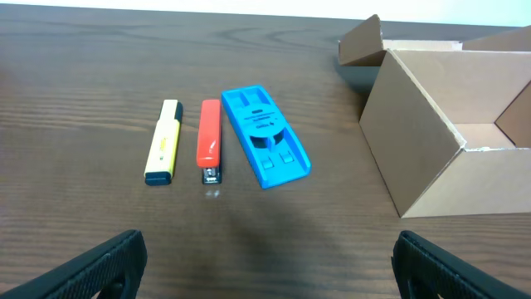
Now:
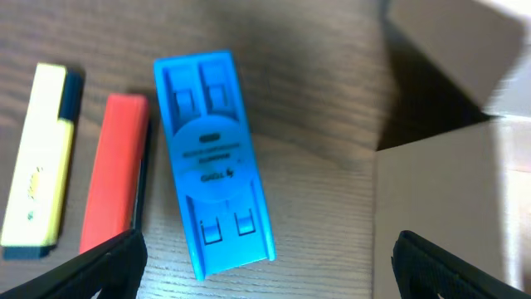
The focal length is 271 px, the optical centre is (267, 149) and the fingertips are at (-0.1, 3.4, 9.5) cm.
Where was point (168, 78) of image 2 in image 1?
[230, 96]
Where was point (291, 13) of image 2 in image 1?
[288, 75]
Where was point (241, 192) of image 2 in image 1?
[280, 141]
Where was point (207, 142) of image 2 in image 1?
[256, 113]
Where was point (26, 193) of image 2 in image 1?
[159, 149]
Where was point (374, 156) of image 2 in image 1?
[358, 125]
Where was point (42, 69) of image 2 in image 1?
[167, 101]
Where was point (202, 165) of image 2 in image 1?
[255, 122]
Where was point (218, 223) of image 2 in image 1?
[270, 158]
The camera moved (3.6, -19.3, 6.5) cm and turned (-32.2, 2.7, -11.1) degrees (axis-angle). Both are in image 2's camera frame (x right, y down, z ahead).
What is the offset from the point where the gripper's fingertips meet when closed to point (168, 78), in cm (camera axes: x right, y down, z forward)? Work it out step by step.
Same point in image 1: (230, 96)
Lens distortion: small
Corrected for the turn = (230, 96) rotated by (32.2, -2.7, 11.1) degrees = (235, -118)
Shift in y = -118 - 78 = -196 px
Pixels from centre = -118 - 149 = -267 px
Depth = (focal length * move down - pixels from centre * move ahead) / shift = (271 * (-19.3) - (-267) * 6.5) / (-196) = (-5230.3 - (-1735.5)) / (-196) = -3494.8 / (-196) = 17.8 cm
Right of the camera = (x - centre x) * depth / focal length = (168 - 267) * 17.8 / 271 = -6.5 cm
Down from the camera = (y - centre y) * depth / focal length = (78 - 149) * 17.8 / 271 = -4.7 cm
From the fingertips = (right, down, depth) - fingertips = (-6.5, -4.7, 17.8) - (-0.1, 3.4, 9.5) = (-6.4, -8.1, 8.3) cm
If I closed now, would that point be between the fingertips? no
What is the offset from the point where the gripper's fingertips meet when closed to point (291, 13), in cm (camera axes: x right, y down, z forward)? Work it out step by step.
Same point in image 1: (288, 75)
Lens distortion: small
Corrected for the turn = (288, 75) rotated by (32.2, -2.7, 11.1) degrees = (320, -136)
Shift in y = -136 - 13 = -149 px
Pixels from centre = -136 - 149 = -285 px
Depth = (focal length * move down - pixels from centre * move ahead) / shift = (271 * (-19.3) - (-285) * 6.5) / (-149) = (-5230.3 - (-1852.5)) / (-149) = -3377.8 / (-149) = 22.7 cm
Right of the camera = (x - centre x) * depth / focal length = (291 - 267) * 22.7 / 271 = 2.0 cm
Down from the camera = (y - centre y) * depth / focal length = (13 - 149) * 22.7 / 271 = -11.4 cm
From the fingertips = (right, down, depth) - fingertips = (2.0, -11.4, 22.7) - (-0.1, 3.4, 9.5) = (2.1, -14.8, 13.2) cm
If I closed now, would that point be between the fingertips? no
